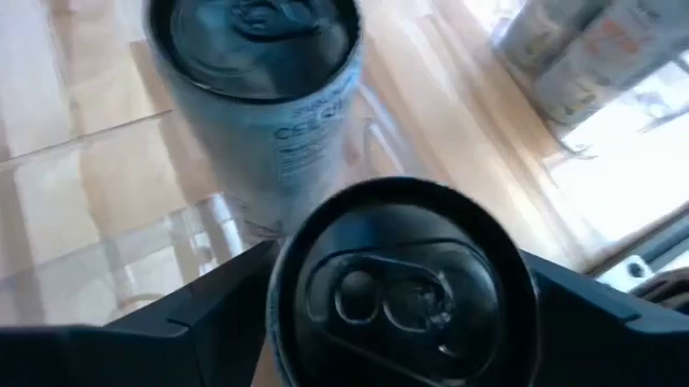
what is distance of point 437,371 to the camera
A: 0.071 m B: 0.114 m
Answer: A: 0.071 m
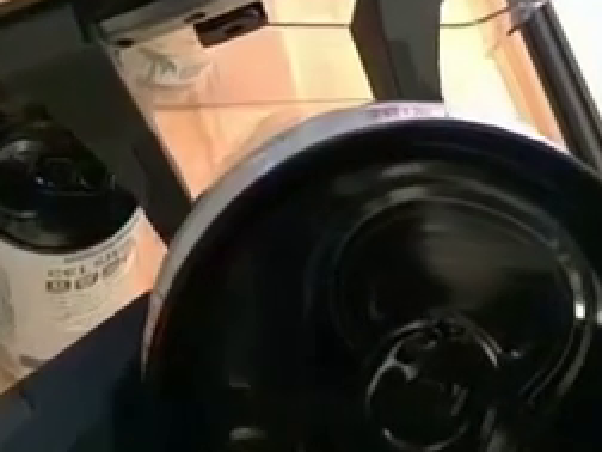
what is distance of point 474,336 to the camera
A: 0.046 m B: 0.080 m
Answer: B: 0.080 m
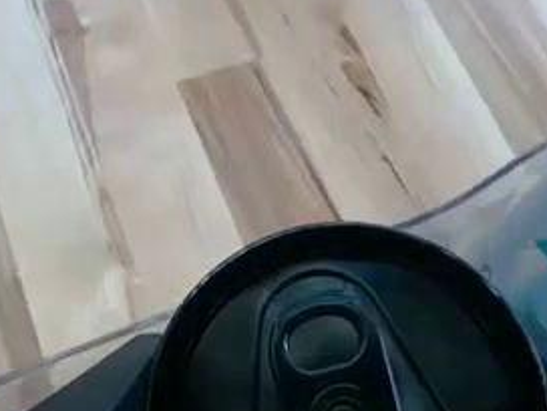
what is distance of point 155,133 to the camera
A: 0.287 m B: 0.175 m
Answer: A: 0.287 m
